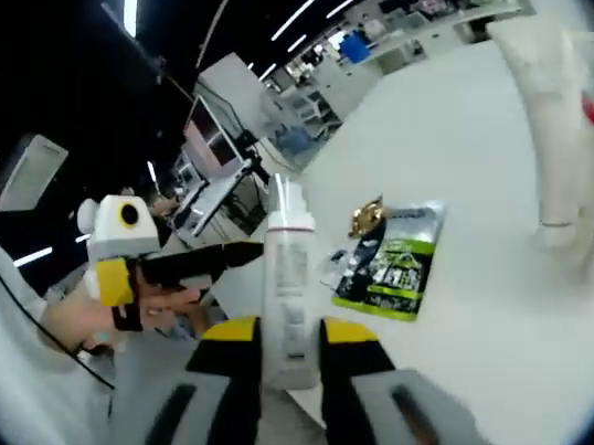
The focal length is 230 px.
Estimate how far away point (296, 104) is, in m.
3.313
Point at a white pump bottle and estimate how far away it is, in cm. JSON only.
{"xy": [288, 273], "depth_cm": 10.9}
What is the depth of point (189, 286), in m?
0.214
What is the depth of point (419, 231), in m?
0.247
